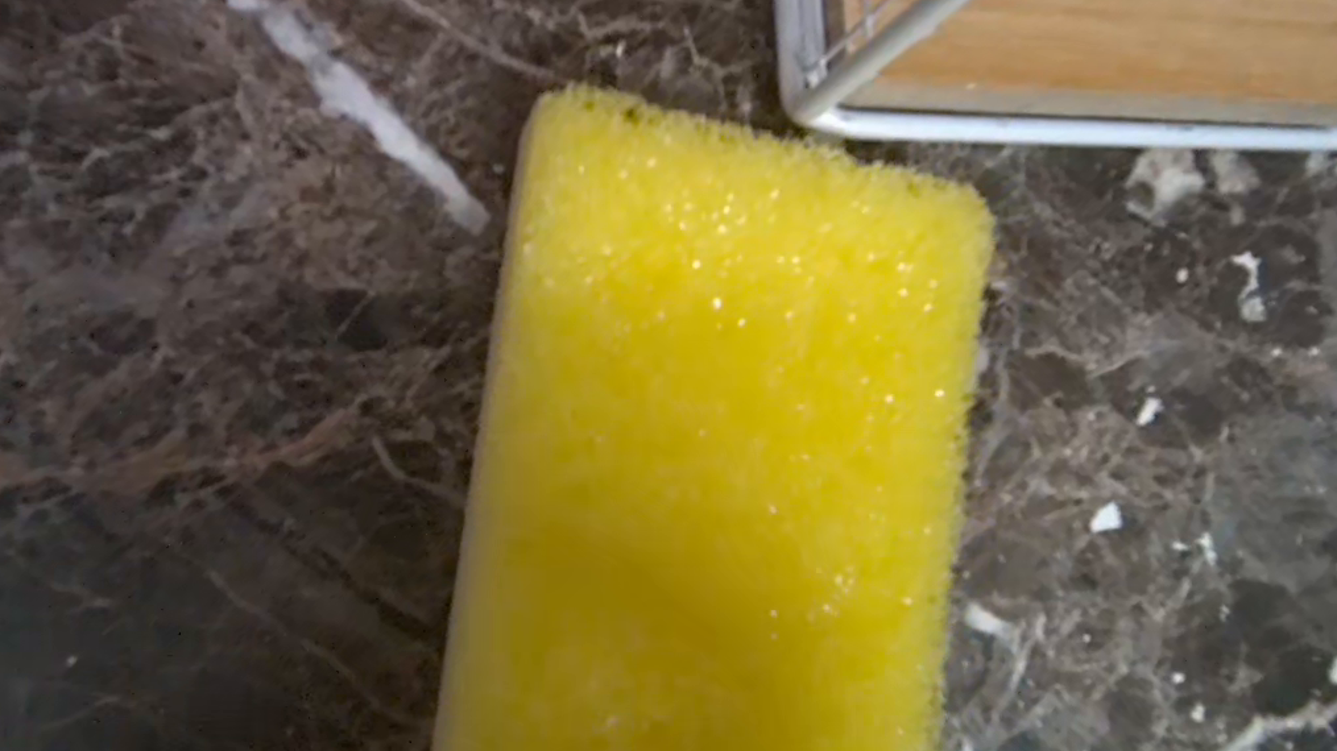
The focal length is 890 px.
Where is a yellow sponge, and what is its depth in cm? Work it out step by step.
Position in the image: (696, 634)
Edges: (463, 551), (945, 605)
Size in pixels = √((945 - 463)² + (605 - 551)²) = 485 px
Physical size ≈ 6.9 cm
Depth = focal length × physical size / size in pixels = 890 × 6.9 / 485 = 12.7 cm
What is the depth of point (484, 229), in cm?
13.5
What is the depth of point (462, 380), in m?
0.13
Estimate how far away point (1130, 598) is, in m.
0.16
